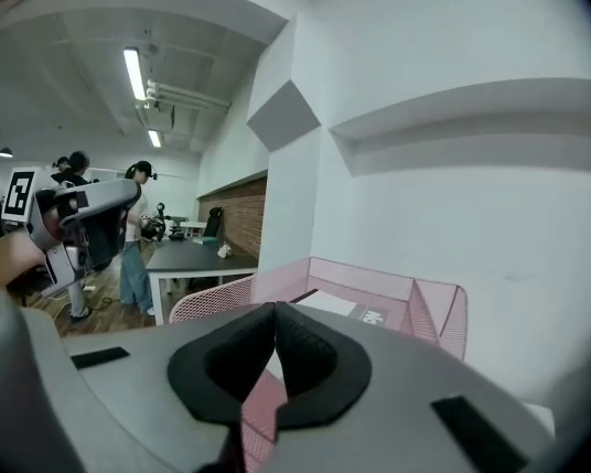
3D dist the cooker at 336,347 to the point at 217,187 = not in view
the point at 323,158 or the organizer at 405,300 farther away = the point at 323,158
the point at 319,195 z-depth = 59 cm
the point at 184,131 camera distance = 339 cm
